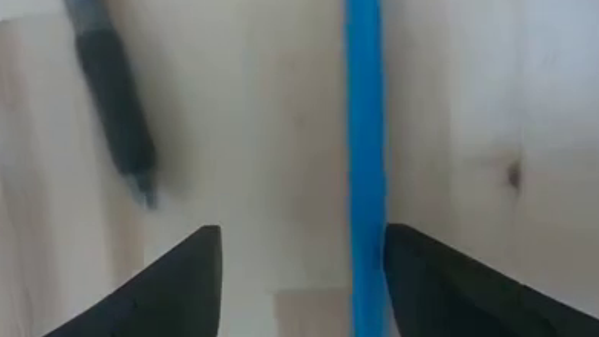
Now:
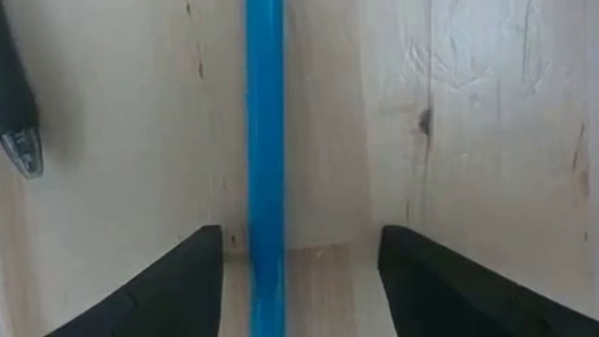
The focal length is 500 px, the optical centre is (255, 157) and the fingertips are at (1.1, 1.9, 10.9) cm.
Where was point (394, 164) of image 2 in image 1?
[482, 208]
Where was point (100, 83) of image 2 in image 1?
[213, 132]
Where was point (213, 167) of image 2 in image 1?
[317, 207]
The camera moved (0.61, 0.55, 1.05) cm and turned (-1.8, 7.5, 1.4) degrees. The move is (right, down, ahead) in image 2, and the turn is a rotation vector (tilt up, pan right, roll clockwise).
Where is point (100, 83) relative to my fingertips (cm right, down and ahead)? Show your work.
Match in image 1: (213, 132)
Lens distortion: small
Corrected for the turn = (213, 132) rotated by (1.8, -7.5, -1.4) degrees = (145, 117)
Parallax in x = 145 - 100 = 45 px
Pixels from centre = 145 - 255 = -110 px
Depth = (focal length * move right - pixels from centre * move ahead) / parallax = (500 * 0.61 - (-110) * 1.05) / 45 = (305 - (-115.5)) / 45 = 420.5 / 45 = 9.3 cm
Right of the camera = (x - centre x) * depth / focal length = (100 - 255) * 9.3 / 500 = -2.9 cm
Down from the camera = (y - centre y) * depth / focal length = (83 - 157) * 9.3 / 500 = -1.4 cm
Offset = (right, down, depth) - fingertips = (-2.9, -1.4, 9.3) - (1.1, 1.9, 10.9) = (-4.0, -3.3, -1.6) cm
Between the fingers? no
